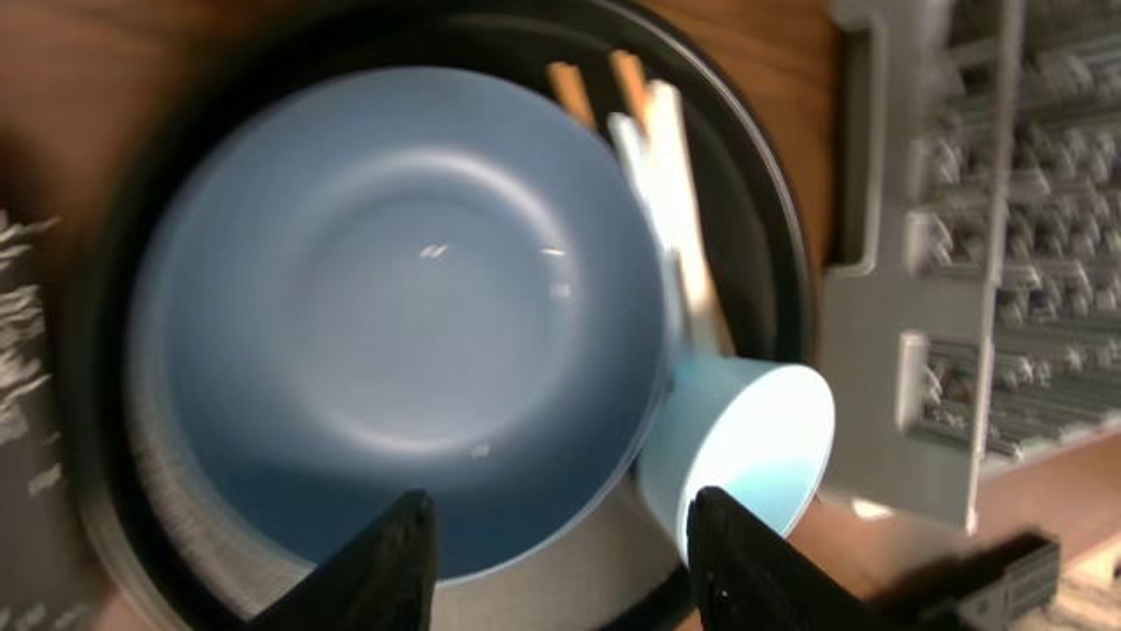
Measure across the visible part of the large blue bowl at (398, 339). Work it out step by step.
Actual size ≈ 21.5 cm
Edges: (138, 283), (668, 353)
Size in pixels = sqrt((668 - 138)^2 + (353 - 283)^2) = 535 px
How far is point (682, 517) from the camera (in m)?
0.266
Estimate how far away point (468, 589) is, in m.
0.288
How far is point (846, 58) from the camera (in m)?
0.353
